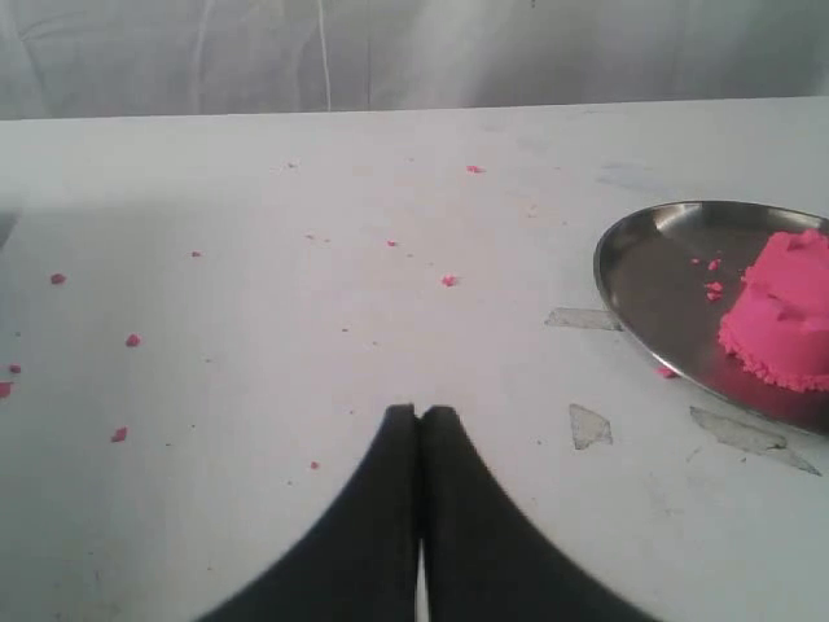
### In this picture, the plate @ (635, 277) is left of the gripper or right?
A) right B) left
A) right

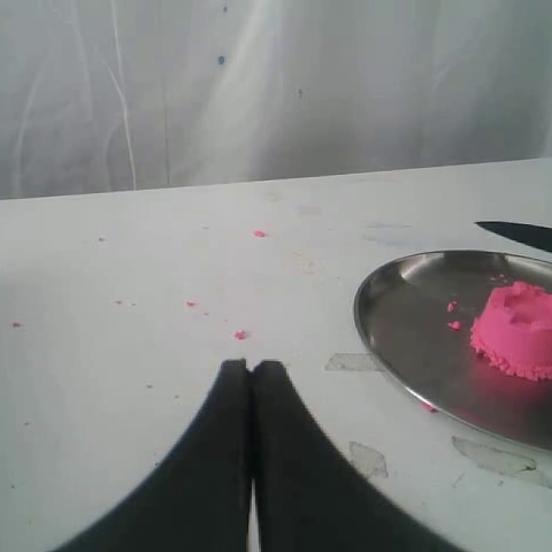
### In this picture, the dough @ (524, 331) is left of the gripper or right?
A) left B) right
B) right

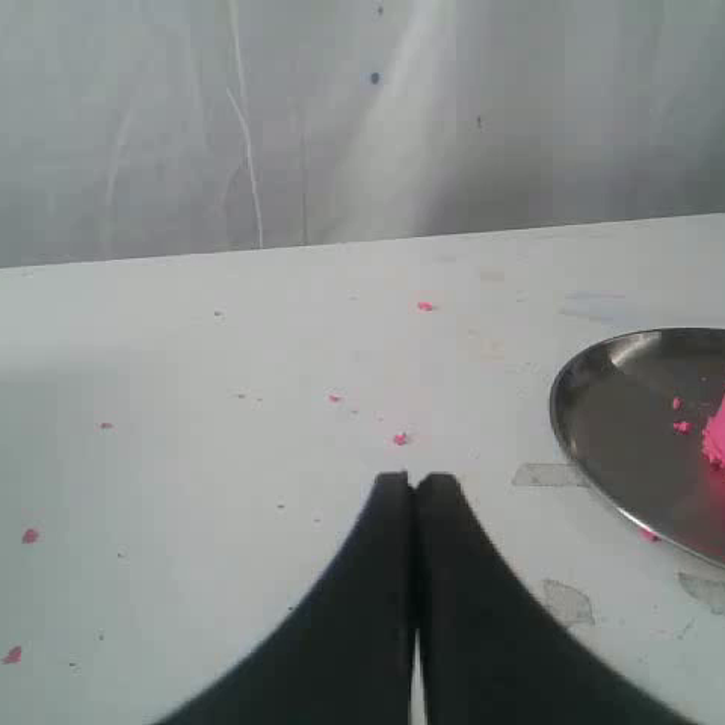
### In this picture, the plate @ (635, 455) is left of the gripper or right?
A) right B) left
A) right

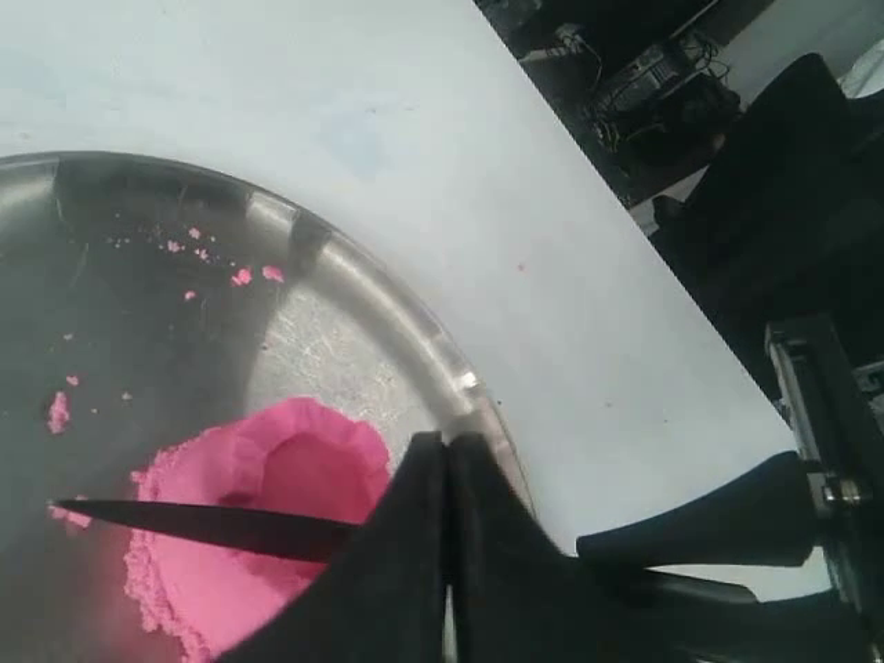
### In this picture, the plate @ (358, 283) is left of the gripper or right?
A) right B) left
B) left

